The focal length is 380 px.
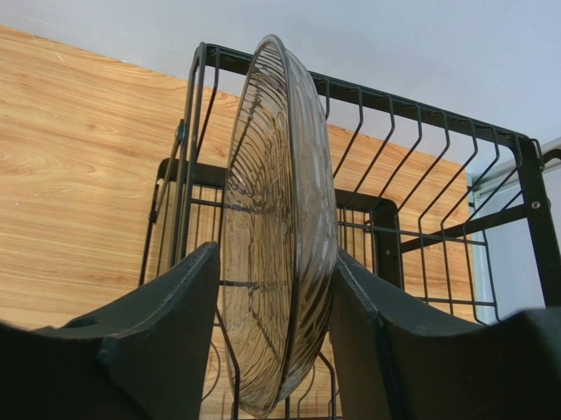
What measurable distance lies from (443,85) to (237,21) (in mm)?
250

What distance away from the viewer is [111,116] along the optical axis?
1.417 feet

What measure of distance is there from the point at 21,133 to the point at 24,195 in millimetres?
71

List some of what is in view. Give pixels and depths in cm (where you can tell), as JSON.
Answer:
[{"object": "dish rack", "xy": [537, 210], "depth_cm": 28.4}, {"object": "ribbed glass plate", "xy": [277, 157]}]

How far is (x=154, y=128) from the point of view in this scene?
0.45 metres

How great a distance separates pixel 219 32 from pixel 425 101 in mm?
267

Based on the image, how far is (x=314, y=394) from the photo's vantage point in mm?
409

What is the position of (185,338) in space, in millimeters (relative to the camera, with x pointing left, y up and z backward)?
(24, -32, -93)

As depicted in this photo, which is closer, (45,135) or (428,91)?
(45,135)

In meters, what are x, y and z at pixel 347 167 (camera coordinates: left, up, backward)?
(-0.095, 0.060, -0.533)

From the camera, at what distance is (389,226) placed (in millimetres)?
463

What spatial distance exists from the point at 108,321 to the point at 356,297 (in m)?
0.06

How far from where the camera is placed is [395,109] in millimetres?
264

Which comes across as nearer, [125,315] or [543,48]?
[125,315]

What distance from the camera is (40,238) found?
14.53 inches

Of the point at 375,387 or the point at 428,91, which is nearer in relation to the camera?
the point at 375,387

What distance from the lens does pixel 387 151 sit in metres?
0.57

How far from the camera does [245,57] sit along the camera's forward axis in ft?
0.71
